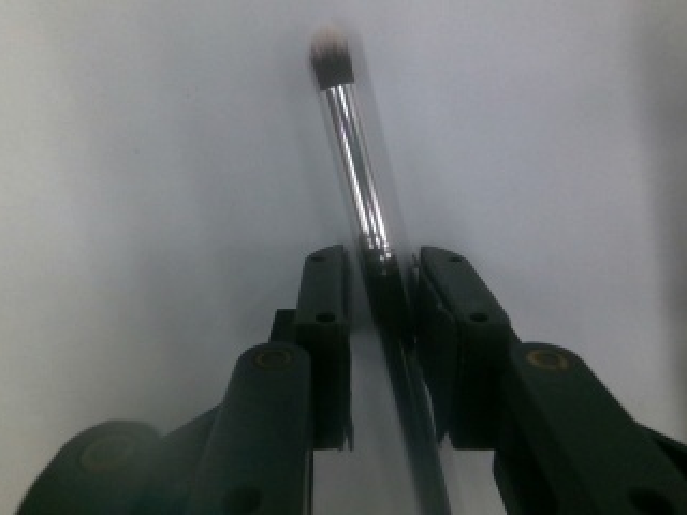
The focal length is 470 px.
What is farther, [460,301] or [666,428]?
[666,428]

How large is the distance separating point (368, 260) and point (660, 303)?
69 millimetres

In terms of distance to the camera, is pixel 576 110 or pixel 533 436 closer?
pixel 533 436

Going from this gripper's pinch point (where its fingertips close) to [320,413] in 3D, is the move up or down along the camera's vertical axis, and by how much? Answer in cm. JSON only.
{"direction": "down", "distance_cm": 1.8}

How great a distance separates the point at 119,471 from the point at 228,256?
0.204 ft

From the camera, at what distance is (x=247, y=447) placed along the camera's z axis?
0.052 meters

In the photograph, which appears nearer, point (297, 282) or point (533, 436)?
point (533, 436)

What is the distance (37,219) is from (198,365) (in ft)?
0.168

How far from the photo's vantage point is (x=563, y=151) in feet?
0.336

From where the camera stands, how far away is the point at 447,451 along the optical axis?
0.116m

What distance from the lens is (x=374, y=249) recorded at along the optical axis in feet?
0.345

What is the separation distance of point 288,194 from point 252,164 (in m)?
0.011

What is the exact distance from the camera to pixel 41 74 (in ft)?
0.333

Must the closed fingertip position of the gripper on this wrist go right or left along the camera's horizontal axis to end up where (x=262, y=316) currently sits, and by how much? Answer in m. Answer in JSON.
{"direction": "left", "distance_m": 0.027}

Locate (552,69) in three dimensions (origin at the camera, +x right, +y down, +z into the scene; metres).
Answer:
(0.045, -0.040, 0.099)

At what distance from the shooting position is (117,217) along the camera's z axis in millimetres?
108

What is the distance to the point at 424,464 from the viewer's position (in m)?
0.115

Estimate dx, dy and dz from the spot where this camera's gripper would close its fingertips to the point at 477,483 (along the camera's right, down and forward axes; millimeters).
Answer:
(26, 51, 5)

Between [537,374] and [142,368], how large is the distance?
9.3 cm

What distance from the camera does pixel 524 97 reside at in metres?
0.100

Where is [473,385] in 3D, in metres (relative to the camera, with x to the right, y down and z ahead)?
(0.020, 0.019, 0.071)

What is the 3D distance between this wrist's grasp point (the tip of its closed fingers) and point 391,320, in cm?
2.1

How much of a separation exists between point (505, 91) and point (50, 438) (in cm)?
14.1

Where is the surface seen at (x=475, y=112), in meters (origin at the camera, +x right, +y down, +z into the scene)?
(0.029, -0.031, 0.101)

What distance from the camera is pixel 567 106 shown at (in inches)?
3.95
